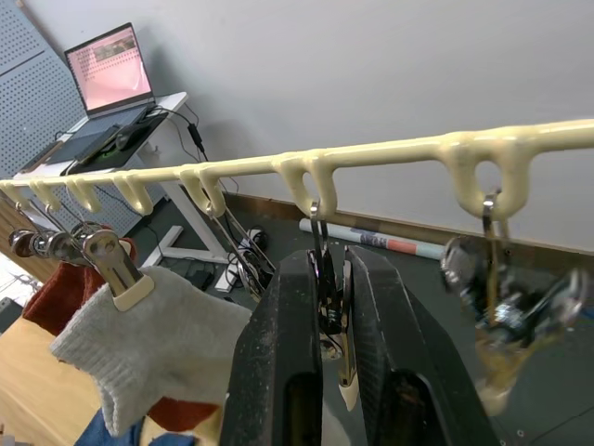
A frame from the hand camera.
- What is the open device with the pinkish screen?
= It is a laptop.
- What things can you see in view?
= Cream rail, metal clips, grey fabric item, laptop, cables, white tube, black gripper
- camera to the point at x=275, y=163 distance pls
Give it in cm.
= 10.1
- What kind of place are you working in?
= An indoor room with a grey floor
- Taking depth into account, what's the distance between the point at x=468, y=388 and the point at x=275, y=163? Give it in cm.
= 7.0
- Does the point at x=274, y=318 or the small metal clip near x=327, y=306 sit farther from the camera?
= small metal clip near x=327, y=306
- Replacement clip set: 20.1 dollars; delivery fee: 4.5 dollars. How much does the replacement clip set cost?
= The replacement clip set costs 20.1 dollars.
